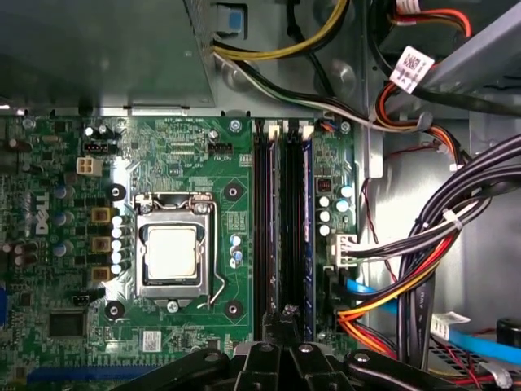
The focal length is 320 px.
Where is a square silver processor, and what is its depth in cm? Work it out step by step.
Position in the image: (171, 258)
Edge pixels: (170, 226), (170, 278)
Size in pixels = 278 - 226 = 52 px
Real size ≈ 3.3 cm
Distance from the camera = focal length × real size / size in pixels = 320 × 3.3 / 52 = 20.3 cm
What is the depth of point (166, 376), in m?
0.09
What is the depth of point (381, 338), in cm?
16.9
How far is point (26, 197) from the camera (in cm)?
20.4
